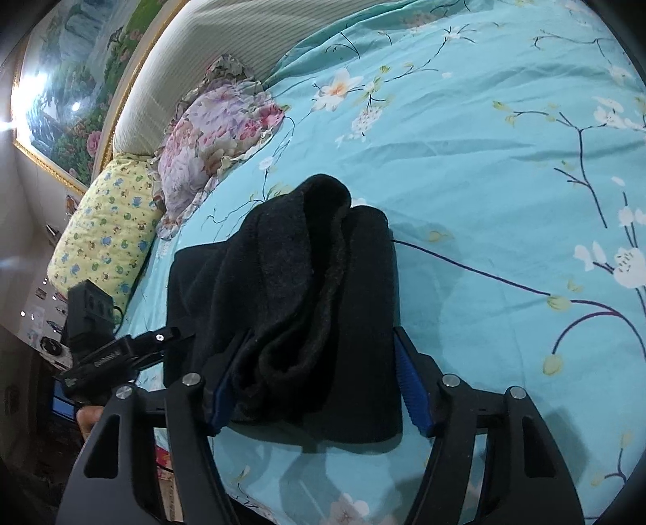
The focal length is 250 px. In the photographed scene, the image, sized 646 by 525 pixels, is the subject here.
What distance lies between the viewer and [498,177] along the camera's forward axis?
4.14 inches

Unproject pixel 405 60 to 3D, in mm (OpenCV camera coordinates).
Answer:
(111, -270, 228)

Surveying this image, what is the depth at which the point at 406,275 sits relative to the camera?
12.7cm

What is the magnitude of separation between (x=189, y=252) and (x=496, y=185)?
0.260 m

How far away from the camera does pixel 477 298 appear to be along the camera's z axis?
0.309ft

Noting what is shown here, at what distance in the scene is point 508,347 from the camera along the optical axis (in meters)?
0.075

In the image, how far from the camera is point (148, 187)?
60.2 centimetres

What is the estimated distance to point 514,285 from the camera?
0.273ft

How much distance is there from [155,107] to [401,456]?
81.3cm

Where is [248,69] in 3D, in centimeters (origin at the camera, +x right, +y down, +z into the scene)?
(-16.5, -45.1, 41.8)

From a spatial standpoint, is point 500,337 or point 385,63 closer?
point 500,337

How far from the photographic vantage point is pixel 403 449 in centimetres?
8.4

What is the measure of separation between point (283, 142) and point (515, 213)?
0.359m

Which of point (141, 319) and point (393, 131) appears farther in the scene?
point (141, 319)

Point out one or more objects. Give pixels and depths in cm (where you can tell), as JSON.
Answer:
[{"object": "pink flowered pillow", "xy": [218, 137], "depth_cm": 44.4}, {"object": "striped headboard", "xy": [202, 37]}, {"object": "yellow patterned pillow", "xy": [105, 234]}, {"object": "pants", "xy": [323, 283], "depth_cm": 10.9}]

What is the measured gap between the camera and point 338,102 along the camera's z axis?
1.020 feet

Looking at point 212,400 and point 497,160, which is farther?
point 497,160

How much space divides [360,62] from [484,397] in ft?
1.520
